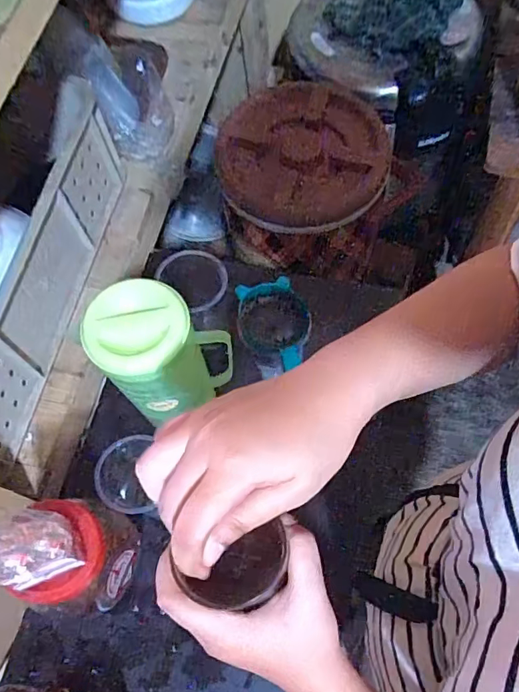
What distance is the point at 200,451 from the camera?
0.24m

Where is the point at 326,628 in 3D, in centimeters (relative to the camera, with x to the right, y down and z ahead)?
(4.4, 18.3, 27.2)

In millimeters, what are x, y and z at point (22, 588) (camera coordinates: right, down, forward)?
(-223, 238, 443)

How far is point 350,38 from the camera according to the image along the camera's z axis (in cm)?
105.9

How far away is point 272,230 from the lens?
83.4cm

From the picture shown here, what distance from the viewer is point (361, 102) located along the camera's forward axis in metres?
0.97

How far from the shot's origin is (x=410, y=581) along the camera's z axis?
1.202 feet

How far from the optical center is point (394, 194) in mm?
866

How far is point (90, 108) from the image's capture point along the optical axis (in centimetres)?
87.6

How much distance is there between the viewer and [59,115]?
0.83 metres

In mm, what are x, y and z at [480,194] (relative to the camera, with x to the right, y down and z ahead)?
(370, -221, 853)

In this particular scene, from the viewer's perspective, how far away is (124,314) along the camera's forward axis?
0.54 metres
